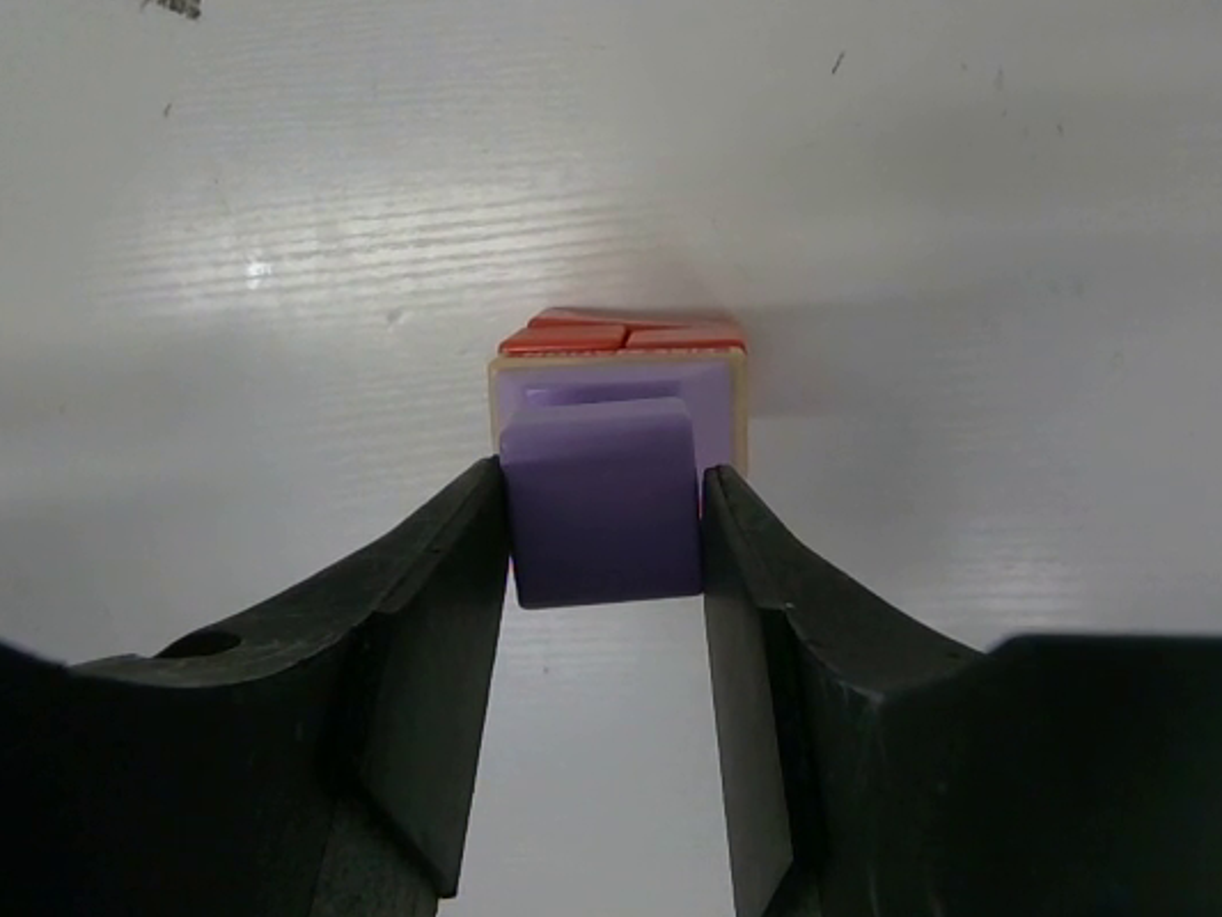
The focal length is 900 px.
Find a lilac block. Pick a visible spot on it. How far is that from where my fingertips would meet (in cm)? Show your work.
Where the fingertips would meet: at (604, 485), depth ≈ 14.9 cm
Lilac block: at (601, 473), depth ≈ 14.2 cm
Ahead = object depth − fingertip depth = 14.2 − 14.9 = -0.7 cm
Right of the fingertips ≈ 0.0 cm
Down from the fingertips ≈ -0.3 cm
Total distance = √(ahead² + right² + down²) = √((-0.7)² + 0.0² + (-0.3)²) = 0.8 cm
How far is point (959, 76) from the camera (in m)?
0.259
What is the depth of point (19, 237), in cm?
28.4
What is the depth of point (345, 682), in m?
0.069
